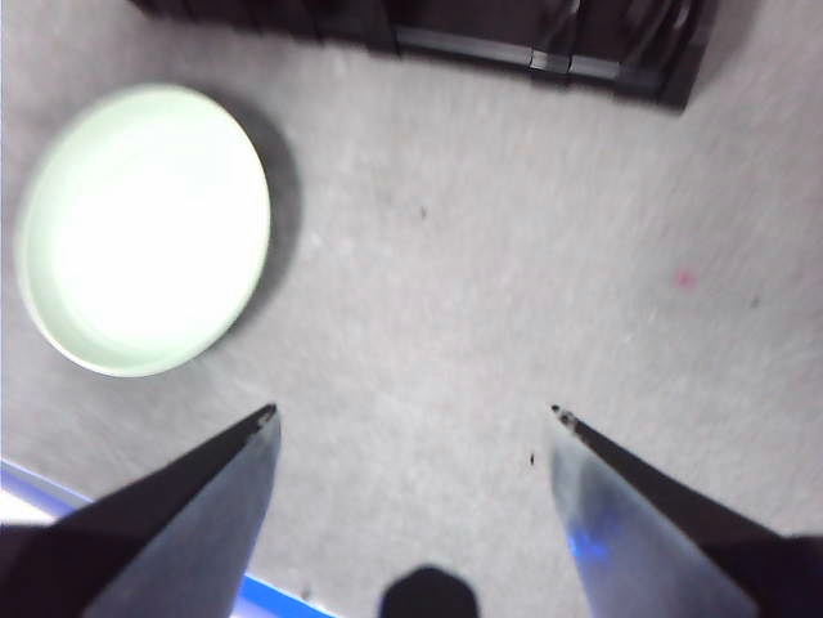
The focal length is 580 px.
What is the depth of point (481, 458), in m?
0.342
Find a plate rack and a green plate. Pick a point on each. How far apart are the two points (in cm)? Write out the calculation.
Plate rack: pixel (540, 44), depth: about 34.9 cm
Green plate: pixel (143, 225), depth: about 42.1 cm
Gap across the image: about 29.0 cm
Depth gap = 42.1 - 34.9 = 7.2 cm
Distance = sqrt(gap across the image^2 + depth gap^2) = sqrt(29.0^2 + 7.2^2) = 29.9 cm
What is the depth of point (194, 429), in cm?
39.4
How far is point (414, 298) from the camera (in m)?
0.364
